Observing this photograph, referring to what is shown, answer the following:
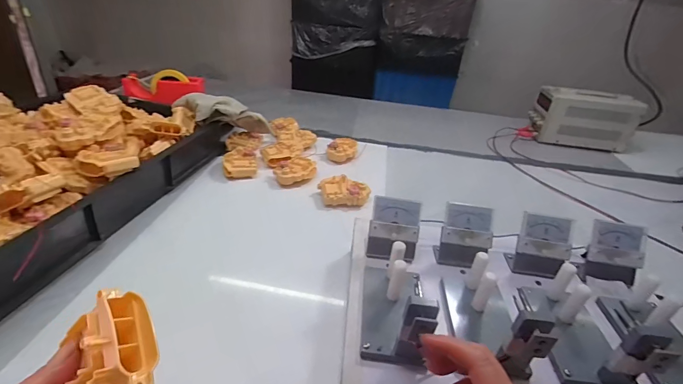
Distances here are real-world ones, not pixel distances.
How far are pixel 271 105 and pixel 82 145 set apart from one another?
811 millimetres

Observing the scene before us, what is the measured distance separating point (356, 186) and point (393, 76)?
1.726 metres

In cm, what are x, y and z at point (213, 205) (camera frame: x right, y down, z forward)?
(-24.6, 2.5, 66.2)

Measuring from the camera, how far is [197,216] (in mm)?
630

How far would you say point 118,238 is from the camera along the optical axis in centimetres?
54.3

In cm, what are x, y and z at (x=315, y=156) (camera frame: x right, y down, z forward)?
(-6.6, -8.9, 86.7)

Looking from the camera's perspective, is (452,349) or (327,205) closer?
(452,349)

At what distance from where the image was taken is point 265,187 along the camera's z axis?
0.728 m

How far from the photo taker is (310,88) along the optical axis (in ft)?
7.426

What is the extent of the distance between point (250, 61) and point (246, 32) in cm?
20.3

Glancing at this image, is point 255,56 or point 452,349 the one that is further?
point 255,56

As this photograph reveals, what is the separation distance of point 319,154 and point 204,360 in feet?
1.787

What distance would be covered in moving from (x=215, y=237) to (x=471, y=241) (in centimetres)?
42.2

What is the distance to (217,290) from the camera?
0.524m

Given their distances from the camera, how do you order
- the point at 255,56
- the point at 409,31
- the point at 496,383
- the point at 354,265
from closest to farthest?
the point at 496,383, the point at 354,265, the point at 409,31, the point at 255,56

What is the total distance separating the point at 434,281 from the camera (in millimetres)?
440

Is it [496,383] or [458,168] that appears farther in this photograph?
[458,168]

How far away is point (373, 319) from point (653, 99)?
155.4 cm

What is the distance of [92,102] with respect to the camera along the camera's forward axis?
0.657 meters

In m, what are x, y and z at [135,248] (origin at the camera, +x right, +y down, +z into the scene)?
(-0.322, 0.088, 0.541)

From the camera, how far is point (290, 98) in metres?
1.344

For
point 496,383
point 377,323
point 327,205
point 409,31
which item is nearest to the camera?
point 496,383

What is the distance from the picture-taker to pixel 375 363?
13.29 inches
